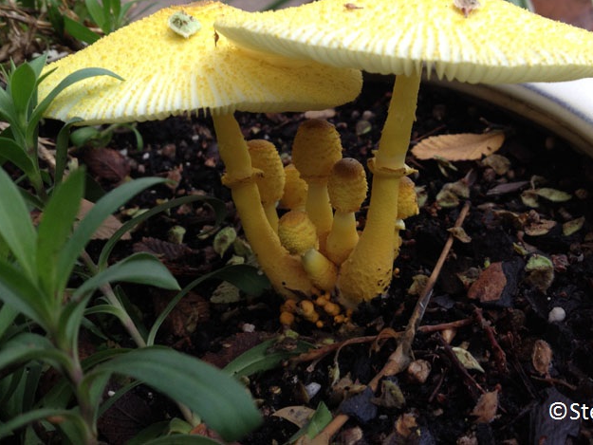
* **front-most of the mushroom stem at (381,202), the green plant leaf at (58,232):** the green plant leaf
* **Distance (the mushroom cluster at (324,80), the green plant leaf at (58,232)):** 6 cm
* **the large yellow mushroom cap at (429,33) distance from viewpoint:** 15 cm
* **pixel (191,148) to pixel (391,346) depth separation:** 7 cm
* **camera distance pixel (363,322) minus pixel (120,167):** -5 cm
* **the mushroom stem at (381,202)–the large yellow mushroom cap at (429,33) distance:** 5 cm
